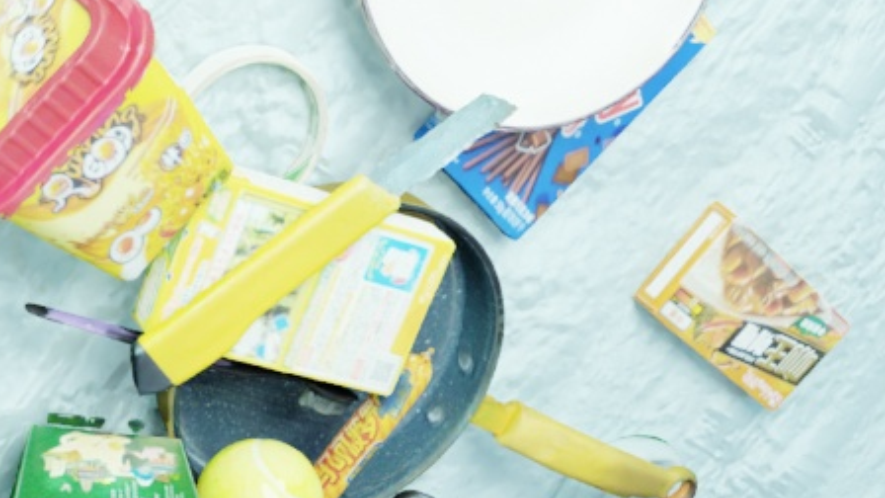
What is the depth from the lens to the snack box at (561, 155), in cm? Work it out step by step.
Edges: (486, 216), (706, 19)
Physical size across the view ≈ 15.5 cm
Size in the image = √((706 - 486)² + (216 - 19)²) = 295 px
Focal length ≈ 1810 px
Depth = focal length · physical size / size in the image = 1810 · 15.5 / 295 = 95.1 cm
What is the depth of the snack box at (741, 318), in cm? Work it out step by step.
Edges: (674, 245), (815, 367)
Physical size across the view ≈ 11.4 cm
Size in the image = √((815 - 674)² + (367 - 245)²) = 186 px
Depth = focal length · physical size / size in the image = 1810 · 11.4 / 186 = 110.9 cm
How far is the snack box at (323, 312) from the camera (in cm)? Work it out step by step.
Edges: (154, 263), (417, 337)
Physical size across the view ≈ 13.3 cm
Size in the image = √((417 - 154)² + (337 - 263)²) = 273 px
Depth = focal length · physical size / size in the image = 1810 · 13.3 / 273 = 88.2 cm
